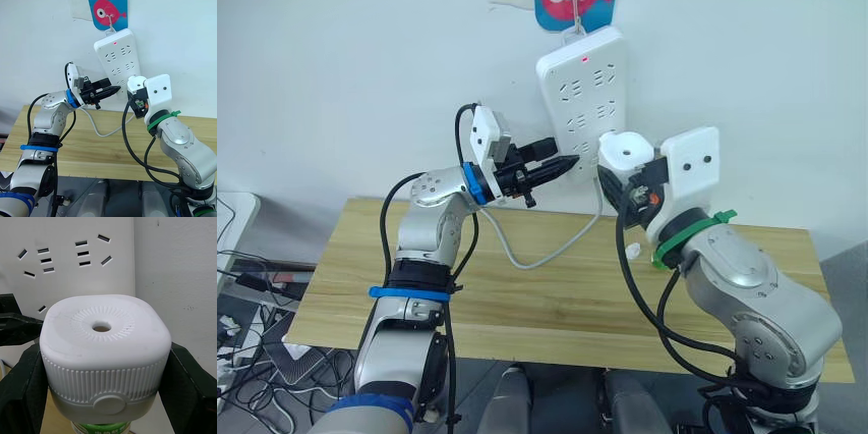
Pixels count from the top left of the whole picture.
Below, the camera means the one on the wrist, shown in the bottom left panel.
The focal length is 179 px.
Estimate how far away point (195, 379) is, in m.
0.063
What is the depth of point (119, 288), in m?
0.117
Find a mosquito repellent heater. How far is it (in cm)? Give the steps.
Position in the image: (103, 348)
Edges: (43, 364), (166, 364)
Apparent span = 166 - 43 = 123 px
Real span ~ 5.0 cm
Depth = focal length * real span / apparent span = 179 * 5.0 / 123 = 7.3 cm
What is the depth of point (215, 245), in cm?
12.0
